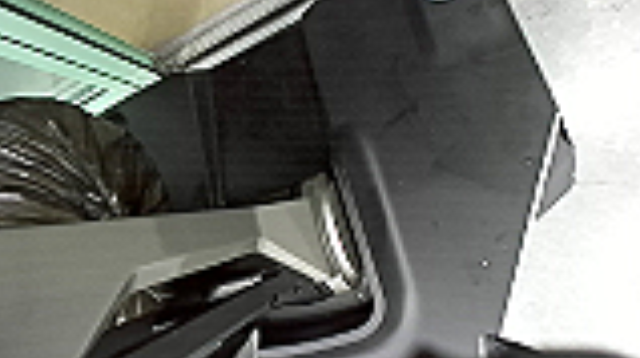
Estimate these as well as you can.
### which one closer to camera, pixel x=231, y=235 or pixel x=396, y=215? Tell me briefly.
Between pixel x=231, y=235 and pixel x=396, y=215, the one more in the foreground is pixel x=231, y=235.

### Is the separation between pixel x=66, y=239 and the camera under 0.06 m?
no

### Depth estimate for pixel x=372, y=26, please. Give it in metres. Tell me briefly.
The distance from the camera to pixel x=372, y=26 is 0.436 m.

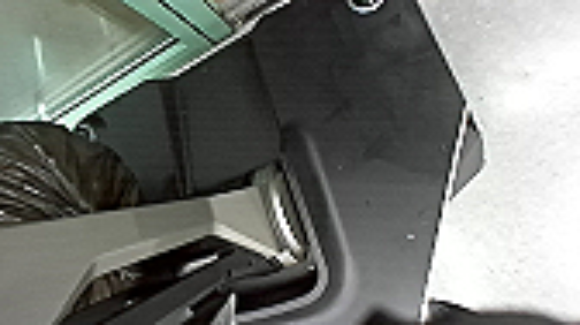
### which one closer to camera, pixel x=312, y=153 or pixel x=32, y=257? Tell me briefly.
Between pixel x=312, y=153 and pixel x=32, y=257, the one more in the foreground is pixel x=32, y=257.

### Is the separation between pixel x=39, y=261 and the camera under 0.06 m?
no

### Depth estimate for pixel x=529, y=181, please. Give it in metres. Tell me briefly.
The distance from the camera to pixel x=529, y=181 is 0.571 m.

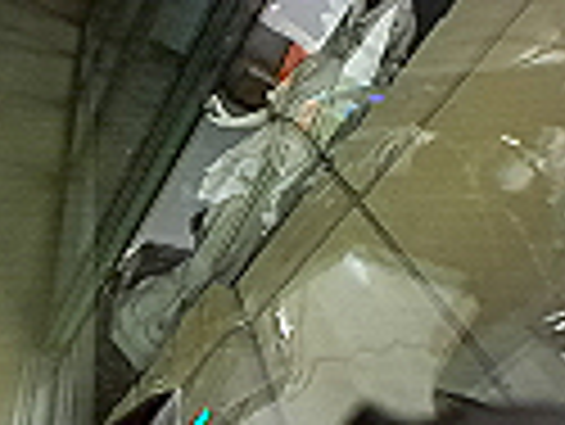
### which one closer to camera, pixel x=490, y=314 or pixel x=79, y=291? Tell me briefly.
Between pixel x=490, y=314 and pixel x=79, y=291, the one more in the foreground is pixel x=490, y=314.

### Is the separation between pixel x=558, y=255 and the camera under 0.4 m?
yes

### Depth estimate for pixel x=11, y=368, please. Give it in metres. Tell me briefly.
The distance from the camera to pixel x=11, y=368 is 0.989 m.

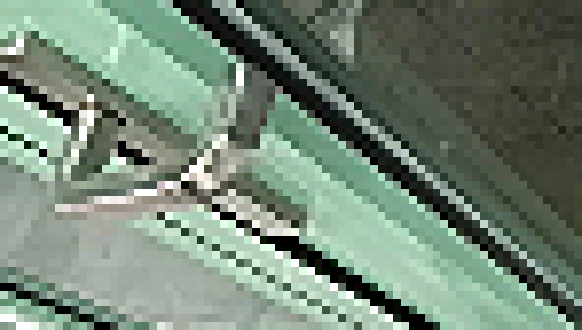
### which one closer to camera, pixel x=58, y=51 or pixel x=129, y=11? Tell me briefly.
Between pixel x=58, y=51 and pixel x=129, y=11, the one more in the foreground is pixel x=129, y=11.

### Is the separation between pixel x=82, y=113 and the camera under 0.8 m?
yes

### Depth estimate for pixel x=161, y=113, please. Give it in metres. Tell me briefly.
The distance from the camera to pixel x=161, y=113 is 0.370 m.

